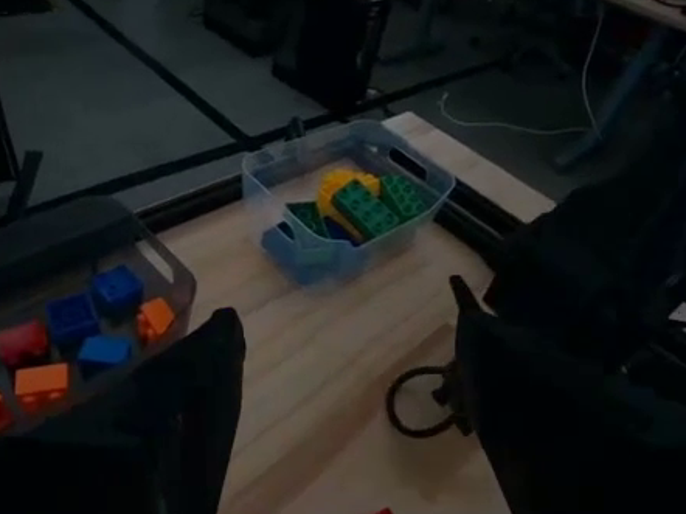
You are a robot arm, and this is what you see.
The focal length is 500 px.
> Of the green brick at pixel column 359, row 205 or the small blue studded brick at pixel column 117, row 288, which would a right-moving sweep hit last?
the green brick
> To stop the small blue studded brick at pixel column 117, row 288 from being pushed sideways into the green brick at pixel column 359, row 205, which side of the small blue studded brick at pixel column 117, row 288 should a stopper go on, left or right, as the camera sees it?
right
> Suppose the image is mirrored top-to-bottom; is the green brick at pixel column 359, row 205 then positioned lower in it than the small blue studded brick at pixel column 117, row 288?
yes
